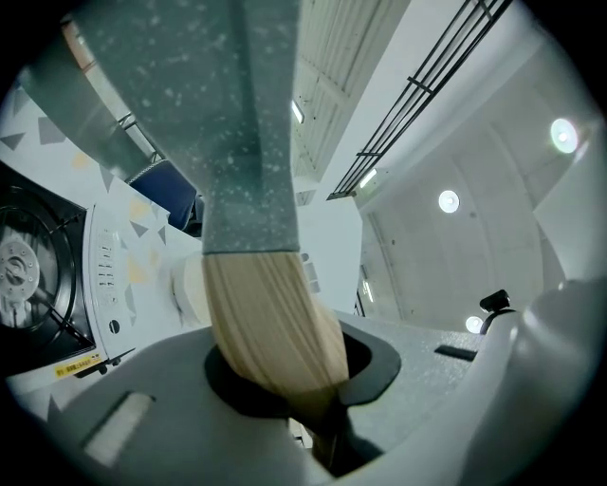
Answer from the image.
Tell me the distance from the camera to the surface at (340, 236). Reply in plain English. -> In this image, the depth of the surface at (340, 236) is roughly 3.60 m.
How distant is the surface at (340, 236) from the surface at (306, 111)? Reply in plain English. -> In the real scene, the surface at (306, 111) and the surface at (340, 236) are separated by 3.14 m, point to point.
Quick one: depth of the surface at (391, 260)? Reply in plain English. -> The depth of the surface at (391, 260) is 5.60 m.
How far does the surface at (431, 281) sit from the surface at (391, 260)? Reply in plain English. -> The surface at (391, 260) and the surface at (431, 281) are 1.92 m apart.
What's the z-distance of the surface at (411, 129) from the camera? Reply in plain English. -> Looking through the camera, the surface at (411, 129) is about 1.96 m away.
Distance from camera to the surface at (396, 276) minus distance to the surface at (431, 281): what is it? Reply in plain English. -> Along the optical axis, the surface at (396, 276) is offset behind the surface at (431, 281) by 1.57 m.
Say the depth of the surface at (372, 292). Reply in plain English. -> The distance between the lens and the surface at (372, 292) is 7.05 m.
